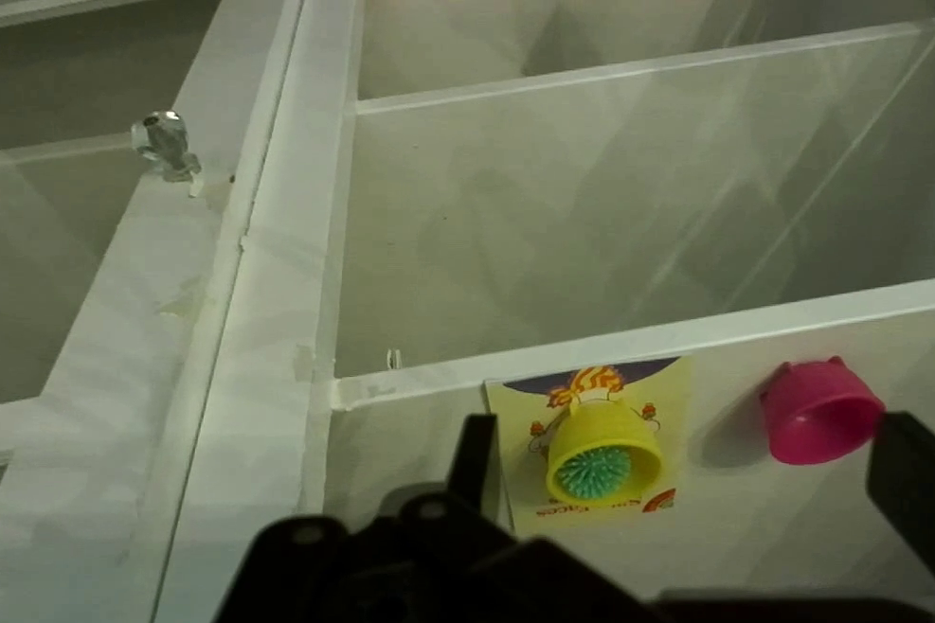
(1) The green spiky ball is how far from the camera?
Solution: Looks like 0.340 metres.
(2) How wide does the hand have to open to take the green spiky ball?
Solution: About 0.037 metres.
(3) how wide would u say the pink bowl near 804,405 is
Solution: It's about 0.056 metres across.
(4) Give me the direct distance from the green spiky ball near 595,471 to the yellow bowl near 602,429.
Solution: The distance is about 0.025 metres.
